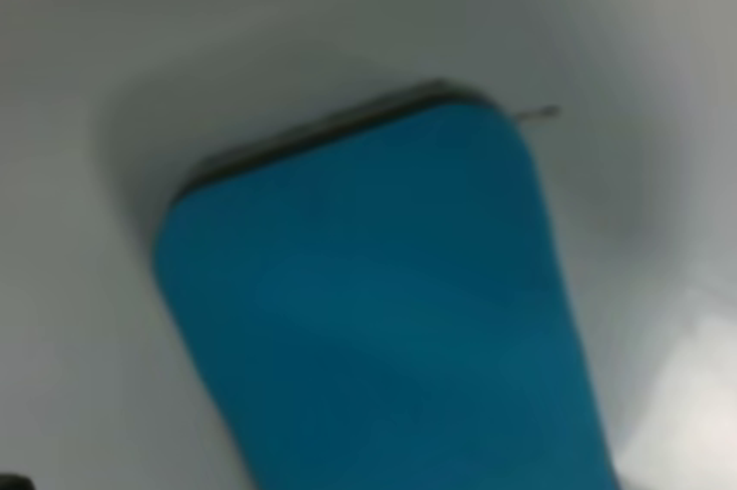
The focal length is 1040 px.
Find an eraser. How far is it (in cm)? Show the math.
Pixel: (411, 404)
Edges: (256, 484), (590, 390)
Span in pixels = √((590 - 256)² + (484 - 390)²) = 347 px
True span ≈ 4.8 cm
Depth = focal length · true span / span in pixels = 1040 · 4.8 / 347 = 14.4 cm
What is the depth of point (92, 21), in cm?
13.2
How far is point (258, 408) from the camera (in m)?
0.139
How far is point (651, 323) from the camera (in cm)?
15.5
